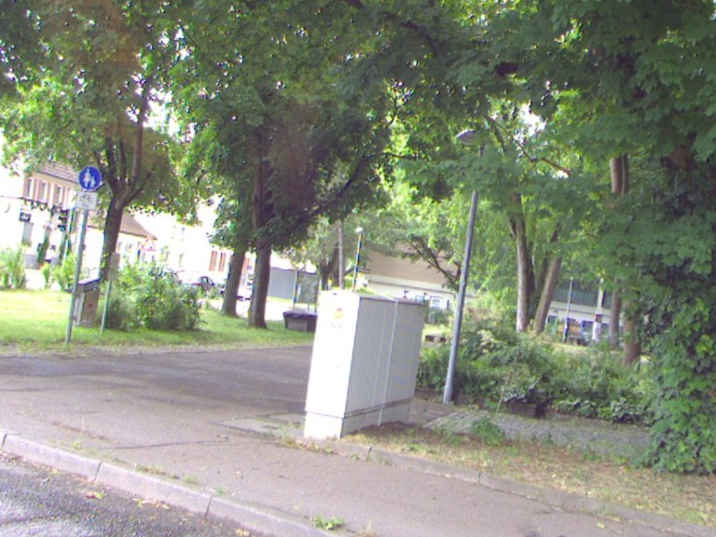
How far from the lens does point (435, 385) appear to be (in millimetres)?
14904

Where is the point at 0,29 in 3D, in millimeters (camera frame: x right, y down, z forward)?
(-5686, -3680, 15021)

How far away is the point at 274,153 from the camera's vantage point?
80.6 feet

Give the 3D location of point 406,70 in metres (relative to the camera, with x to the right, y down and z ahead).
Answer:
(0.54, -2.05, 9.88)

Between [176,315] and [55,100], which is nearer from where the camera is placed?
[176,315]

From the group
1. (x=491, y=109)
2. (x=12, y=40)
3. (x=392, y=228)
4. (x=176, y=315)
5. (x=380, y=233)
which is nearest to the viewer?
(x=491, y=109)

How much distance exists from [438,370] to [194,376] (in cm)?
393

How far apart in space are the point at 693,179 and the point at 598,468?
2.71 meters

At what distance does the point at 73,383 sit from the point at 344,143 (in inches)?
605

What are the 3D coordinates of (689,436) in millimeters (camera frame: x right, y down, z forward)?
(3091, 1510, 8412)

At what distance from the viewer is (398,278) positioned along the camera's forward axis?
72.6 metres

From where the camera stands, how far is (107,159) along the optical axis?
31189mm

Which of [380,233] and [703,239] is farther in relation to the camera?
[380,233]

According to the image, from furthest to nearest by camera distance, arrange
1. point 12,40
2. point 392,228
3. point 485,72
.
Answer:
point 392,228
point 12,40
point 485,72

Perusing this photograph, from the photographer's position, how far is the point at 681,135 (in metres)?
7.23

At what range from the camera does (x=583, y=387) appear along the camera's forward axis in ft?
51.0

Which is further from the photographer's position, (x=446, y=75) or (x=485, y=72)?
(x=446, y=75)

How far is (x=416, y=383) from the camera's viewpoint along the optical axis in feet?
34.1

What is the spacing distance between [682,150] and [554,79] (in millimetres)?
1271

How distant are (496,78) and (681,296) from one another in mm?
2661

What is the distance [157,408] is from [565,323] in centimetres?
5274

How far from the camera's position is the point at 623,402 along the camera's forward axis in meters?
15.1

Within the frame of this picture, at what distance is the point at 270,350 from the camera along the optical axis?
21.1 m
